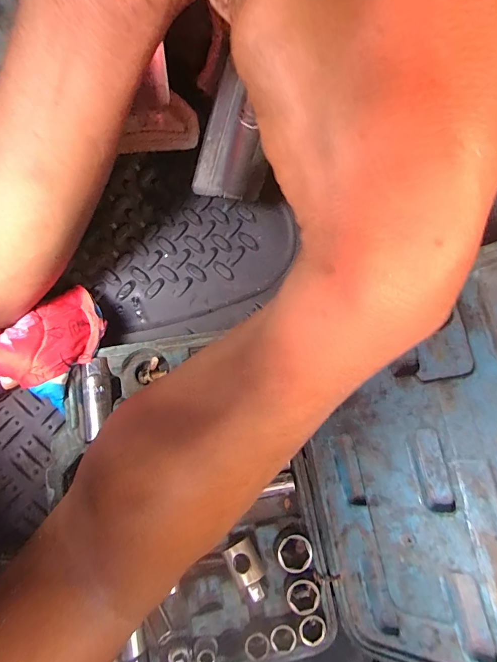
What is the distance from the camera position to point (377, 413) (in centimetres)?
25.9

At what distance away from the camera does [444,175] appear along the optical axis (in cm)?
8.8

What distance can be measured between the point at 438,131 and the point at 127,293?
307mm

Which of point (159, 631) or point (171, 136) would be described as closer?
point (159, 631)

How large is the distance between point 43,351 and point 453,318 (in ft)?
0.922

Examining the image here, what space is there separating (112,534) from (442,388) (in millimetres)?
201

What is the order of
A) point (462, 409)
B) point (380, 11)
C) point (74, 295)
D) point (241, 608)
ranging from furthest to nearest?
point (74, 295)
point (241, 608)
point (462, 409)
point (380, 11)

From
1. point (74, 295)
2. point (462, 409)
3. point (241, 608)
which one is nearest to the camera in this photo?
point (462, 409)

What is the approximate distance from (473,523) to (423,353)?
10.1cm

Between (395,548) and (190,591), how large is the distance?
5.99 inches

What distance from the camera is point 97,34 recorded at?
6.38 inches

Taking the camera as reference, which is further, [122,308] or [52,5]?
[122,308]

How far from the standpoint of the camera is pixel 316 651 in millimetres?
266

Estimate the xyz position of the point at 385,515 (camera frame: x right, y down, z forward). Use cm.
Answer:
(9.2, 12.4, 25.3)

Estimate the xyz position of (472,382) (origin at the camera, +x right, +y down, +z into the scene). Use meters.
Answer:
(0.129, 0.030, 0.221)

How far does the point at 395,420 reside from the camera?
0.250m

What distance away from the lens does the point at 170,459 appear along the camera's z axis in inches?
6.18

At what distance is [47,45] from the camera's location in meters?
0.169

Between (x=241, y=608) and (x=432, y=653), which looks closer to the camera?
(x=432, y=653)

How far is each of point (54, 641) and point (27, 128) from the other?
254mm

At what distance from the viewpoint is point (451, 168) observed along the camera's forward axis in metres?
0.088

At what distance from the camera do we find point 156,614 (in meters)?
0.240

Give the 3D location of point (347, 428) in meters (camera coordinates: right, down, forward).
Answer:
(0.072, 0.072, 0.275)
